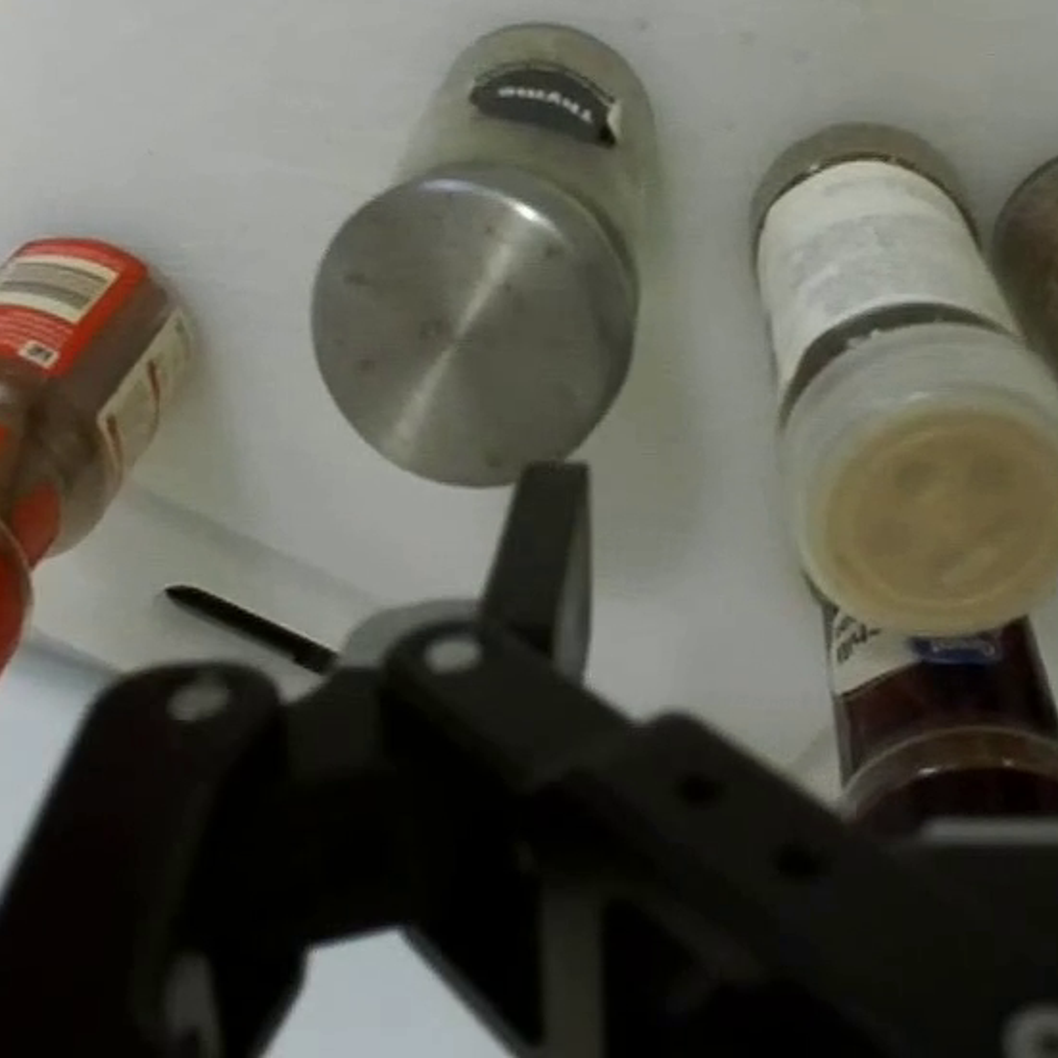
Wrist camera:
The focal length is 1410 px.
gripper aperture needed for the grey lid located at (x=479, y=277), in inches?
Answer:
Looks like 1.8 inches.
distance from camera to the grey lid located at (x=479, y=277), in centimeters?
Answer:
The depth is 19.1 centimeters.
